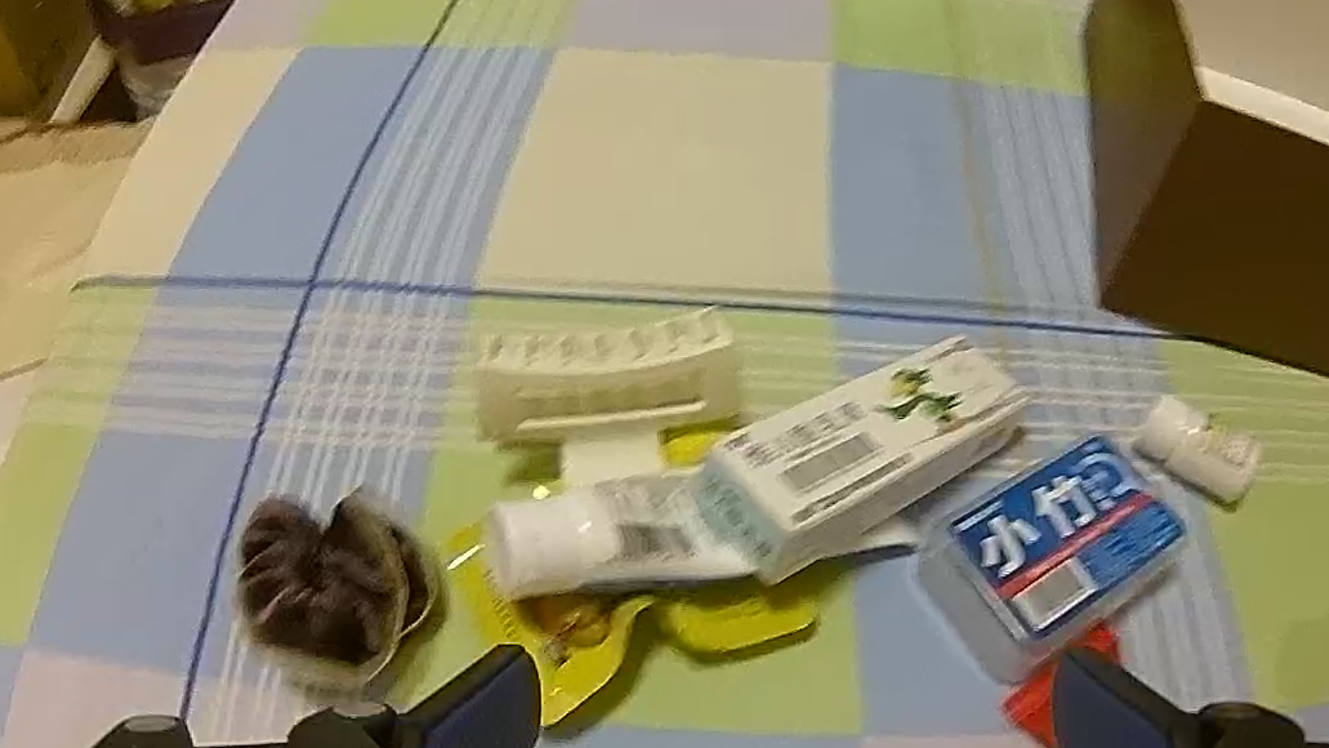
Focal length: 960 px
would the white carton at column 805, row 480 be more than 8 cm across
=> No.
